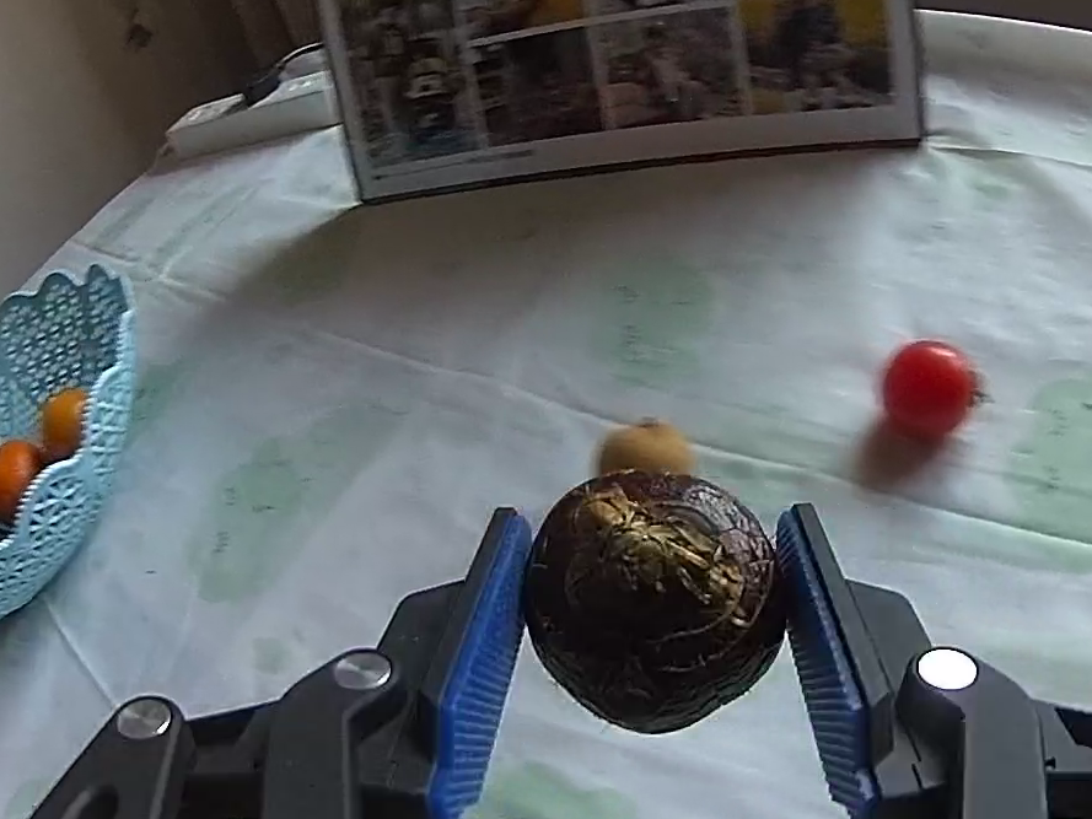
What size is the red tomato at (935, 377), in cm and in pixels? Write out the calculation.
Real size ≈ 2.8 cm
Opposite edges: (898, 428), (956, 350)
Size in pixels = √((956 - 898)² + (428 - 350)²) = 97 px
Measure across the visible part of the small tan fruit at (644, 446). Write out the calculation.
Real size ≈ 2.5 cm
Opposite edges: (600, 446), (690, 446)
Size in pixels = 690 - 600 = 90 px
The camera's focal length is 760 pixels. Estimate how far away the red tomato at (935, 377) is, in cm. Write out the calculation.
Depth = focal length · real size / size in pixels = 760 · 2.8 / 97 = 21.9 cm
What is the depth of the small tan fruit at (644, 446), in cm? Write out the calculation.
Depth = focal length · real size / size in pixels = 760 · 2.5 / 90 = 21.1 cm
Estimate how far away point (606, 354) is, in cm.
26.4
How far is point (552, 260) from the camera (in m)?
0.311
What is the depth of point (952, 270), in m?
0.260
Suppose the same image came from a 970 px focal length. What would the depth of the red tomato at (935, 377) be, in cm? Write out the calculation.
Depth = focal length · real size / size in pixels = 970 · 2.8 / 97 = 28.0 cm
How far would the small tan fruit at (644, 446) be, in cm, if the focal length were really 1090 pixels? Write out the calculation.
Depth = focal length · real size / size in pixels = 1090 · 2.5 / 90 = 30.3 cm
